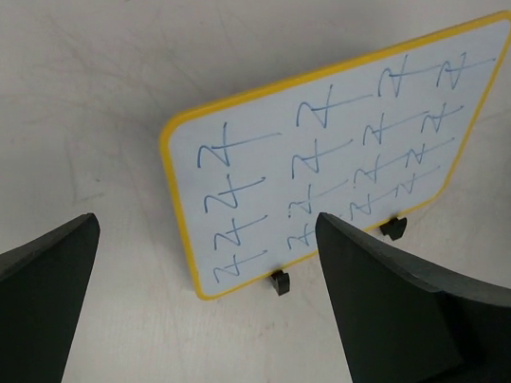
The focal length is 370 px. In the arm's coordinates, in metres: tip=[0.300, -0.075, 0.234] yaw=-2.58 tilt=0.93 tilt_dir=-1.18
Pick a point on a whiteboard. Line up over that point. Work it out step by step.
Whiteboard: at (358, 138)
Spot straight below the gripper: (173, 206)
Error right in the image ≈ 0.149 m
Error up in the image ≈ 0.051 m
Image right, in the arm's axes = (cos(yaw), sin(yaw)) = (cos(-2.58), sin(-2.58)) = (-0.846, -0.533)
Image up, in the arm's axes = (-sin(yaw), cos(yaw)) = (0.533, -0.846)
Move = error right × image right + error up × image up = 0.149 × (-0.846, -0.533) + 0.051 × (0.533, -0.846) = (-0.099, -0.123) m
Target = tip + move = (0.300, -0.075) + (-0.099, -0.123) = (0.201, -0.198) m
Distance to move = √((-0.099)² + (-0.123)²) = 0.158 m
Already lined up (within 0.02 m)? 0.158 ≥ 0.02, so no
